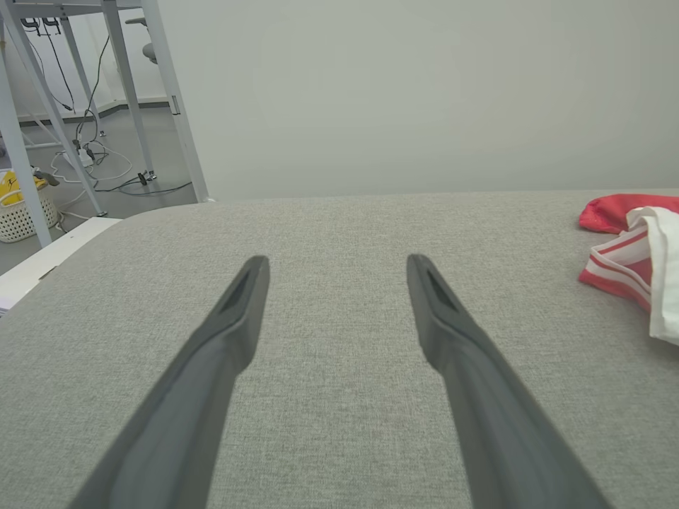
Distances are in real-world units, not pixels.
Please estimate how far the spot at pixel (595, 38) lies from the spot at pixel (36, 380). -> 79.8 cm
Which sits closer to the camera, the basket at (6, 209) or the spot at pixel (233, 235), in this frame? -> the spot at pixel (233, 235)
What's the camera's distance to the spot at pixel (669, 367)? -> 21.8 cm
Can you measure the spot at pixel (669, 367) to the basket at (6, 209)? -> 157.5 cm
What depth would a depth sensor at the camera report for the spot at pixel (214, 38)? -> 55.5 cm
Measure how far the spot at pixel (618, 65) and the spot at pixel (233, 235) are from each other. -> 64.9 cm
depth from camera for the spot at pixel (36, 380) -> 23.4 cm
what is distance of the spot at pixel (216, 369) to the camera -> 6.9 cm
